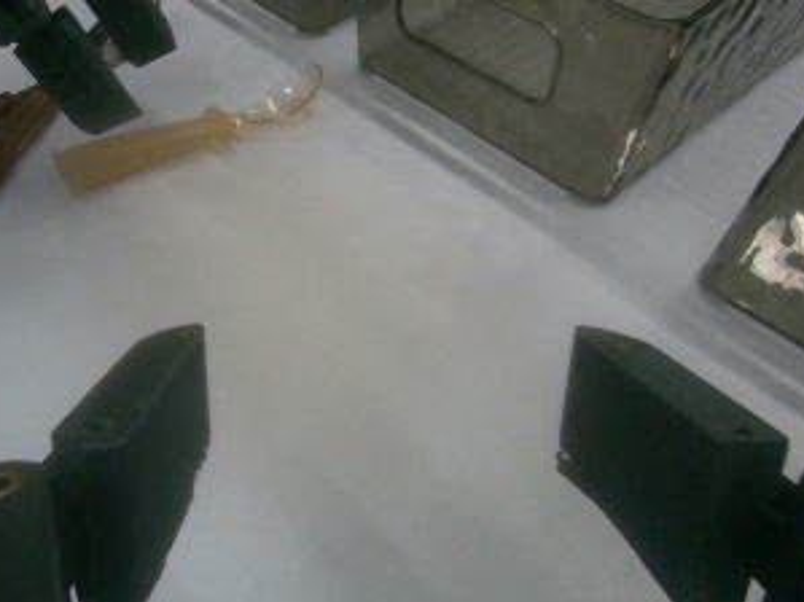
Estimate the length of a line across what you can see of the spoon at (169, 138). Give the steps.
Physical span: about 12.8 cm
Endpoints: (63, 175), (315, 89)
Span in pixels = sqrt((315 - 63)^2 + (175 - 89)^2) = 266 px
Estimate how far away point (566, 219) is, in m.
0.235
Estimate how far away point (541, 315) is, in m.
0.209
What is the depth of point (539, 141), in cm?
23.7
